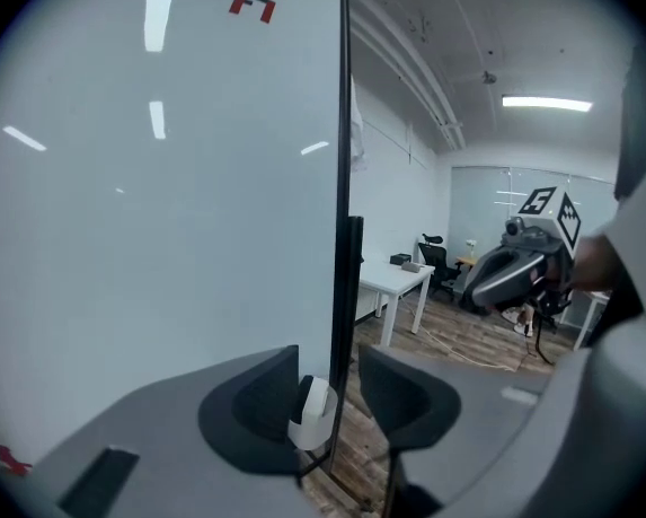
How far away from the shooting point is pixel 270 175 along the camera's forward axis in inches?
5.49

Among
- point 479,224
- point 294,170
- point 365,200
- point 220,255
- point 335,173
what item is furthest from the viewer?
point 479,224

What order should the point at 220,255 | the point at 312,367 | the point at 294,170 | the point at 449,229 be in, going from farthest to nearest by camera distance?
1. the point at 449,229
2. the point at 312,367
3. the point at 294,170
4. the point at 220,255

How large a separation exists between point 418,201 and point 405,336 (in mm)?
1950

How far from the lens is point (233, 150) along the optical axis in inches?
4.50

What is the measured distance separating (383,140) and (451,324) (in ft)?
7.820

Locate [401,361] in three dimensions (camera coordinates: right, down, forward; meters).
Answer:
(0.036, 0.047, 0.066)

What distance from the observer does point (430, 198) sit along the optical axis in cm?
259.5

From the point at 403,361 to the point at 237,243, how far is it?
0.141 m

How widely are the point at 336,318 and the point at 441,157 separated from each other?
400.6 cm

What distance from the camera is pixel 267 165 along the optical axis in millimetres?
136

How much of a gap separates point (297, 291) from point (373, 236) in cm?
170.6

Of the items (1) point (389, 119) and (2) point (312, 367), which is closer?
(2) point (312, 367)

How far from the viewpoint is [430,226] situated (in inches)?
108.17

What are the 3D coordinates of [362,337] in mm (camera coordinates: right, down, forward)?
(418, 837, 1676)

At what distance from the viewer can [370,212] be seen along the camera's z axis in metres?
1.668

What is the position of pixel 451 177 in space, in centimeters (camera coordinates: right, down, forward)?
(253.5, -162.5, 272.1)

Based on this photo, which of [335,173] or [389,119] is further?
[389,119]

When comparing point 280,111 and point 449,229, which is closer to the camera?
point 280,111

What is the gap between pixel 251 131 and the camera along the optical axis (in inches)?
4.68

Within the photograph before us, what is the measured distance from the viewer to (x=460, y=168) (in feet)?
8.283

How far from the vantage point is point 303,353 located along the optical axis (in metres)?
0.213

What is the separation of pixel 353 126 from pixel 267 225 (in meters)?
0.215
